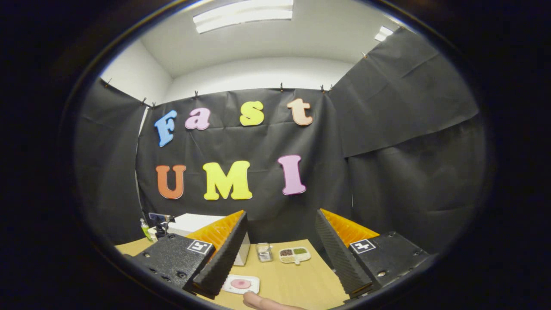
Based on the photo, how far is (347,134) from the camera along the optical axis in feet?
3.122

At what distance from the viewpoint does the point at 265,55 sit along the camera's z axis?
62.01 inches

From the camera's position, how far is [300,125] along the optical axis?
103.4 cm

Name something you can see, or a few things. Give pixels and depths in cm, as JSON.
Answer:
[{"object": "microwave", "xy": [189, 222], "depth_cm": 56.8}]

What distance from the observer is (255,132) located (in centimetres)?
99.9

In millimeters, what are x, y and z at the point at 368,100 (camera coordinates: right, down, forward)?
(586, -416, 667)

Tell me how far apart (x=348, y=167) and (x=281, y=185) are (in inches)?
21.42

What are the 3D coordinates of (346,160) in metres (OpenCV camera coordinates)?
(0.554, 0.021, 0.993)

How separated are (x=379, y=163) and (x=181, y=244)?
909 millimetres

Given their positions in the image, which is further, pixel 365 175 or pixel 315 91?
pixel 315 91

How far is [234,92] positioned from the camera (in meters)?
1.043

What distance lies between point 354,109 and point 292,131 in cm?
50.7

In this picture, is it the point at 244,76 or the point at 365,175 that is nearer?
the point at 365,175

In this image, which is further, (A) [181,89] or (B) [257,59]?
(B) [257,59]

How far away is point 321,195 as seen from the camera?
0.945m

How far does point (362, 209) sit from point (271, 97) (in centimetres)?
122.7

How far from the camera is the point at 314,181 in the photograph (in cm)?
96.5

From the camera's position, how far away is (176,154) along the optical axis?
87.4 cm
